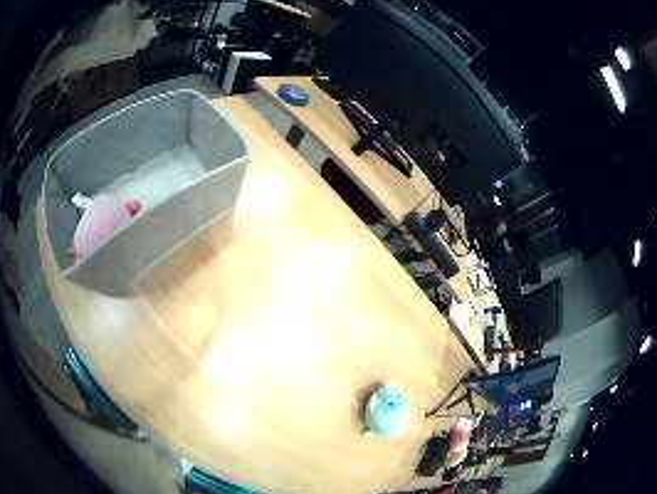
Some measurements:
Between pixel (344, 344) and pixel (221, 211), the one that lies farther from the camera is pixel (344, 344).
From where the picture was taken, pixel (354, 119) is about 66.4 cm away.
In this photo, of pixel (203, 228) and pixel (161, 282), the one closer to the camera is pixel (161, 282).
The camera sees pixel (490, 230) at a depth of 228.5 cm.
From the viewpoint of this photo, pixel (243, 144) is 26.6 cm away.
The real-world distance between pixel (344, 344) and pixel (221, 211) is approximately 39.8 cm.
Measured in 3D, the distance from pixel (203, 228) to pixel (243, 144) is 18.6 cm.
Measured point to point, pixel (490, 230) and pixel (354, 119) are 292.1 cm apart.
